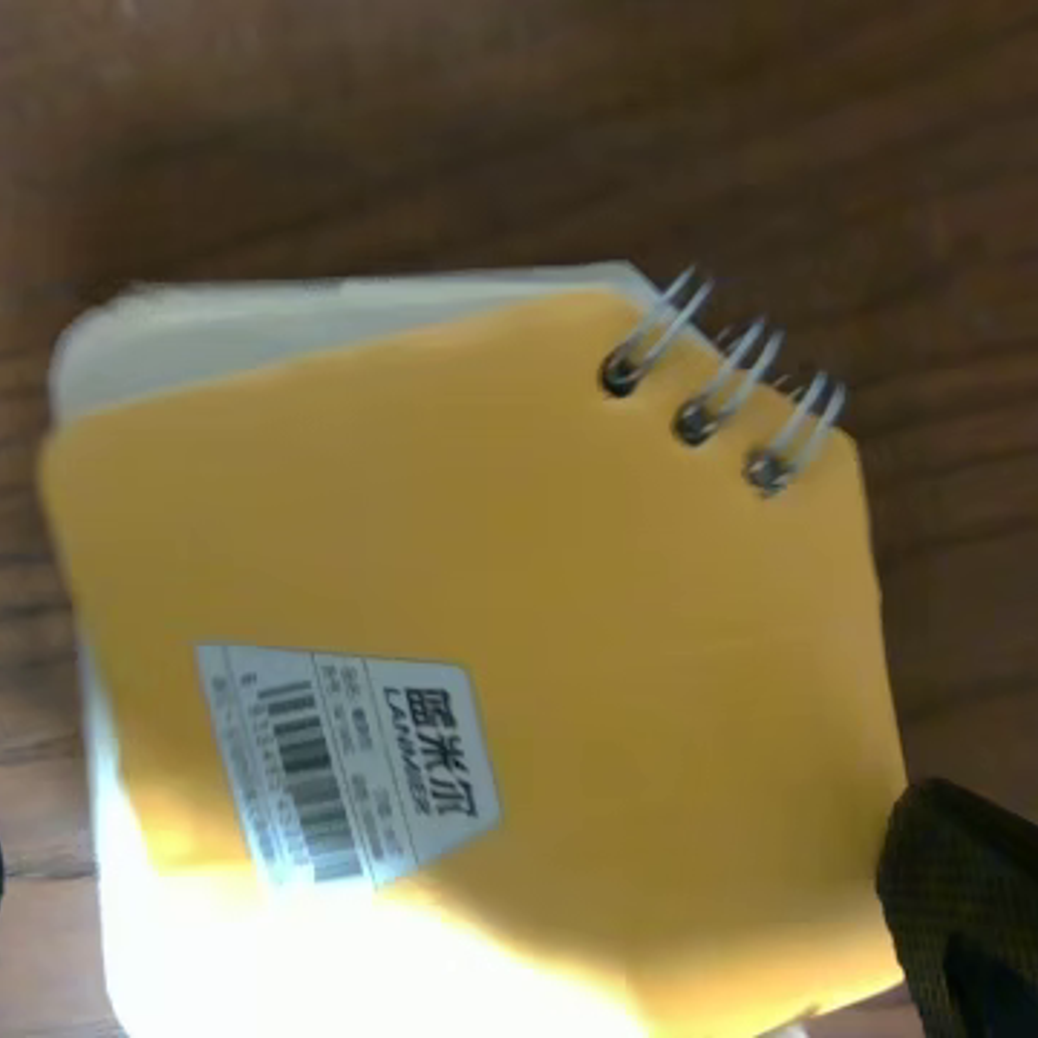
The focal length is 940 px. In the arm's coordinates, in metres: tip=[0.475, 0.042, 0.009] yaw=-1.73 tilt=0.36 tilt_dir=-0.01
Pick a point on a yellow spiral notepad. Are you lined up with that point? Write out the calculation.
Yellow spiral notepad: pixel (471, 664)
Where the gripper would land: (430, 858)
Offset right in the picture ~ 0.004 m
Offset up in the picture ~ 0.020 m
Picture right, in the arm's axes = (cos(yaw), sin(yaw)) = (cos(-1.73), sin(-1.73)) = (-0.159, -0.987)
Picture up, in the arm's axes = (-sin(yaw), cos(yaw)) = (0.987, -0.159)
Move = offset right * picture right + offset up * picture up = 0.004 * (-0.159, -0.987) + 0.020 * (0.987, -0.159) = (0.019, -0.007) m
Goal = tip + move = (0.475, 0.042) + (0.019, -0.007) = (0.494, 0.035) m
Distance to move = sqrt(0.019**2 + (-0.007)**2) = 0.02025 m
Lined up (within 0.02 m)? 0.02025 >= 0.02, so no
